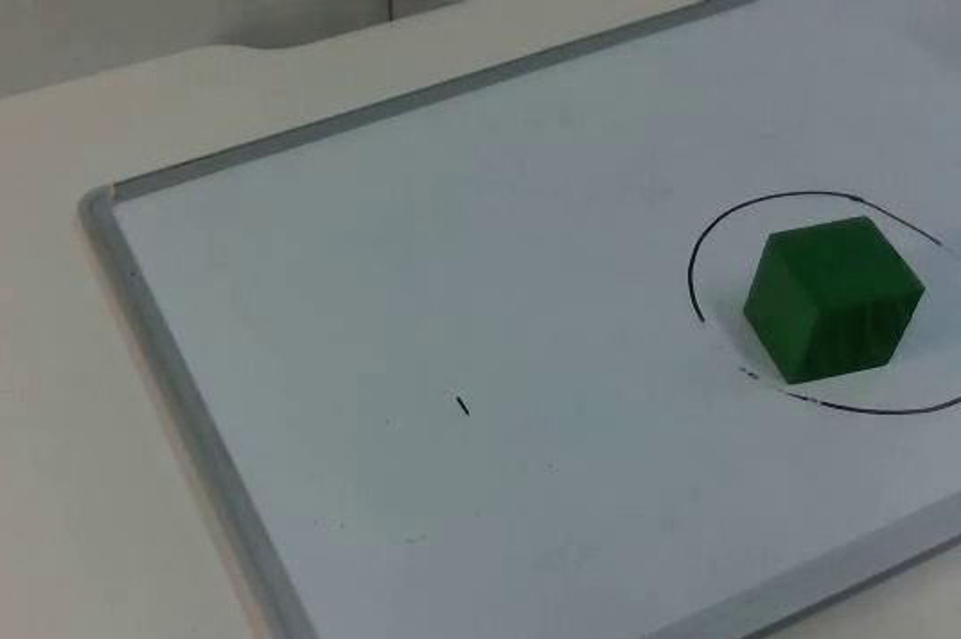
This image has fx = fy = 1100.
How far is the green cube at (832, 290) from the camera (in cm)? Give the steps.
True size ≈ 6.9 cm
Edge pixels: (819, 224), (849, 372)
Apparent size = √((849 − 819)² + (372 − 224)²) = 151 px
Distance = focal length × true size ÷ apparent size = 1100 × 6.9 ÷ 151 = 50.3 cm
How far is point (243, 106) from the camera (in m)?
0.680
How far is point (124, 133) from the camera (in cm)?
66.6
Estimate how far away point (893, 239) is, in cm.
57.1
